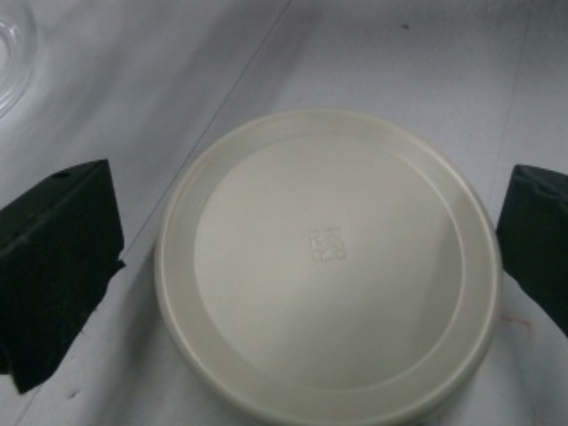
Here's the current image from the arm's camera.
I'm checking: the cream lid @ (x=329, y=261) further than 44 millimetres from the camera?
Yes.
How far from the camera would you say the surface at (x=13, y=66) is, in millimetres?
From where the picture was taken, the surface at (x=13, y=66) is about 139 millimetres away.
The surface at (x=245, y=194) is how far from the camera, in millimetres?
As far as I can tell, the surface at (x=245, y=194) is 97 millimetres from the camera.
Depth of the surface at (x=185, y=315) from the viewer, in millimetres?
The surface at (x=185, y=315) lies at roughly 83 millimetres from the camera.
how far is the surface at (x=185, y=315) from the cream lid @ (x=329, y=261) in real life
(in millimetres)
A string stretched from the cream lid @ (x=329, y=261) to the surface at (x=185, y=315) would measure 34 millimetres.
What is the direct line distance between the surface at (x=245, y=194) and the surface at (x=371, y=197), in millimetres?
The 3D distance between the surface at (x=245, y=194) and the surface at (x=371, y=197) comes to 32 millimetres.
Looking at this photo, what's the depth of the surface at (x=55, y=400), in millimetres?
The scene depth at the surface at (x=55, y=400) is 92 millimetres.
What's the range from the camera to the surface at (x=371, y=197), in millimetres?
The distance from the camera to the surface at (x=371, y=197) is 97 millimetres.
